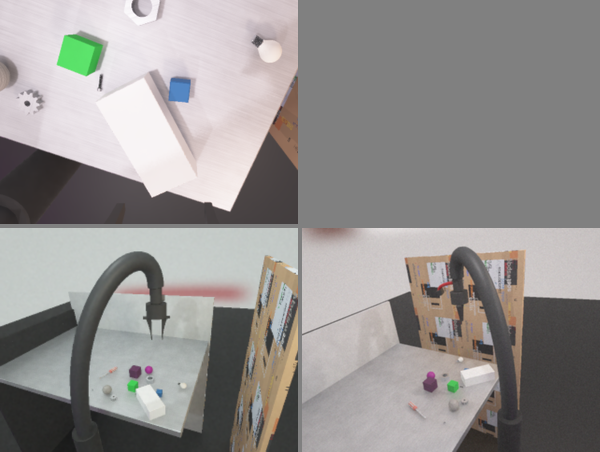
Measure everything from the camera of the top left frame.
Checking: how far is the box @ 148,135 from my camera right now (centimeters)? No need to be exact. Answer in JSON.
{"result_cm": 38}
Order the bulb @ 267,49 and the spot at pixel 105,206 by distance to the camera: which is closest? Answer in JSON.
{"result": "bulb @ 267,49"}
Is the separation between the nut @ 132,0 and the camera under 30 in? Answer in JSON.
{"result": true}
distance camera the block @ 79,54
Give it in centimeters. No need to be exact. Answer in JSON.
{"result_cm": 38}
